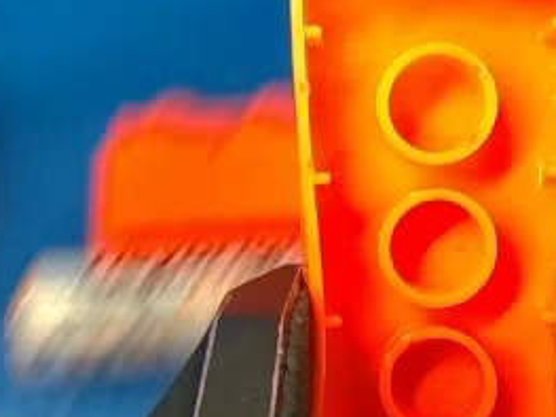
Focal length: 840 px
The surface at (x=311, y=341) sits 8.7 centimeters from the camera.
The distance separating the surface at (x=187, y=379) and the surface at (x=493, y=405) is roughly 3.6 centimeters.
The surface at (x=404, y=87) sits 9.1 centimeters from the camera.
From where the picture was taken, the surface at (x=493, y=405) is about 9.0 centimeters away.
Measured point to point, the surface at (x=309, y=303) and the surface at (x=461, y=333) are 1.7 centimeters apart.
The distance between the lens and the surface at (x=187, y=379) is 7.3 centimeters.
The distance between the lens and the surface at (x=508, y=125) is 9.1 centimeters.
